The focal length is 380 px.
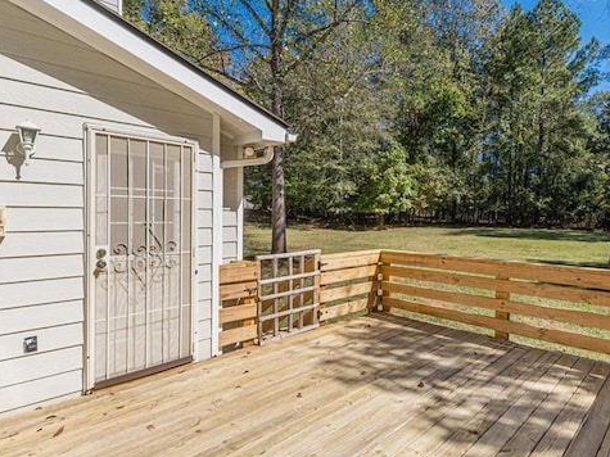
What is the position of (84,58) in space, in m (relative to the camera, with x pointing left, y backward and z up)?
(1.65, -3.00, 1.30)

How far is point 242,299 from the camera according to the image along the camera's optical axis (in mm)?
4083

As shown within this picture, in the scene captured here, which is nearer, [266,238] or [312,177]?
[266,238]

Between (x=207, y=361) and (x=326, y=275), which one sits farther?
(x=326, y=275)

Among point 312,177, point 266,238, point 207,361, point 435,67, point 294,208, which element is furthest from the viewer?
point 294,208

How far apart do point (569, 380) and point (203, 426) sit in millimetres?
3025

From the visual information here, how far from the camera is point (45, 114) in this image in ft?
9.37

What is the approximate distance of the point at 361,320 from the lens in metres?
4.96

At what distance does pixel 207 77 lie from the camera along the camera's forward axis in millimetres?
3389

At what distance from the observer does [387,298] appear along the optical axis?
17.5 feet

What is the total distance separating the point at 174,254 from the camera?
3.49m

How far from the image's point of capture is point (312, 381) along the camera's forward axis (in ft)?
10.7

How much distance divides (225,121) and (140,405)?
2.56 metres

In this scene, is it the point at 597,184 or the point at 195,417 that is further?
the point at 597,184

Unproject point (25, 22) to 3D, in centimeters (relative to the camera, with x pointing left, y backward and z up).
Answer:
(192, -276, 143)

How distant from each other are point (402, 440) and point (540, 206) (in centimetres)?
2083

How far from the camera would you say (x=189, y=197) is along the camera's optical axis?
3561 millimetres

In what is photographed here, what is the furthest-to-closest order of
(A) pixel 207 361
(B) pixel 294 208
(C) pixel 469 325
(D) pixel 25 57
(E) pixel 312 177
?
(B) pixel 294 208
(E) pixel 312 177
(C) pixel 469 325
(A) pixel 207 361
(D) pixel 25 57

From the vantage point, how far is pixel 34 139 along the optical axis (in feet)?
9.09

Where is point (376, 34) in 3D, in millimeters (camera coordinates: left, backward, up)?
(-1515, -7582, 4070)

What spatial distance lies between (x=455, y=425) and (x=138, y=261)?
2.72 m

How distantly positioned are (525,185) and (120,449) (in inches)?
908

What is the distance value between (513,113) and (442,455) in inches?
903
